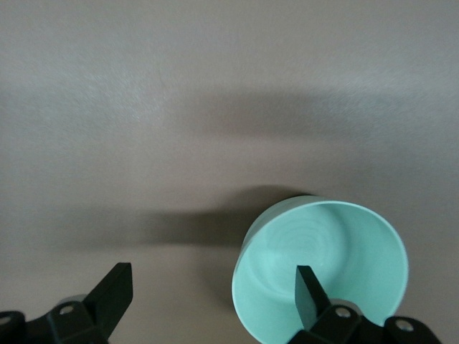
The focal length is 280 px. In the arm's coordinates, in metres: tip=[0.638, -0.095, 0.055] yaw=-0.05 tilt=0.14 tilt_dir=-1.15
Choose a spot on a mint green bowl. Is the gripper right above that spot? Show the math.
Mint green bowl: at (354, 251)
Going straight down, the gripper lands at: (214, 237)
Error right in the picture ≈ 0.113 m
Error up in the picture ≈ -0.014 m
Picture right, in the arm's axes = (cos(yaw), sin(yaw)) = (cos(-0.05), sin(-0.05)) = (0.999, -0.050)
Picture up, in the arm's axes = (-sin(yaw), cos(yaw)) = (0.050, 0.999)
Move = error right × picture right + error up × picture up = 0.113 × (0.999, -0.050) + (-0.014) × (0.050, 0.999) = (0.112, -0.020) m
Target = tip + move = (0.638, -0.095) + (0.112, -0.020) = (0.750, -0.115) m
Distance to move = √(0.112² + (-0.020)²) = 0.114 m
Lined up (within 0.02 m)? 0.114 ≥ 0.02, so no
